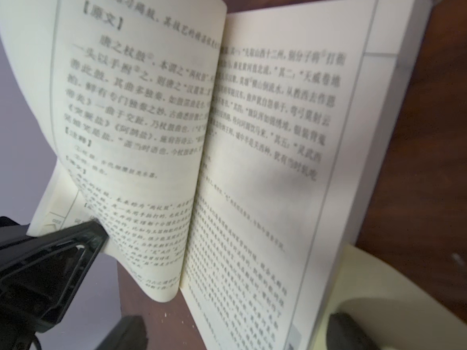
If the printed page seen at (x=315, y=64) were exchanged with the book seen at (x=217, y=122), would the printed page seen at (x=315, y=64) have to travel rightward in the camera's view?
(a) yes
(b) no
(b)
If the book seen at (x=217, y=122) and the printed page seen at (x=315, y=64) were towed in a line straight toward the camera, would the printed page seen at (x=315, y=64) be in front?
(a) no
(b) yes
(b)
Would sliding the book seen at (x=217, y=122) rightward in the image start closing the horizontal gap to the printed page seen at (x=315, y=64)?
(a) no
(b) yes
(b)
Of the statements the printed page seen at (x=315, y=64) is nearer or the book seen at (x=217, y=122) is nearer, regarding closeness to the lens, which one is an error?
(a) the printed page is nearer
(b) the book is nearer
(b)
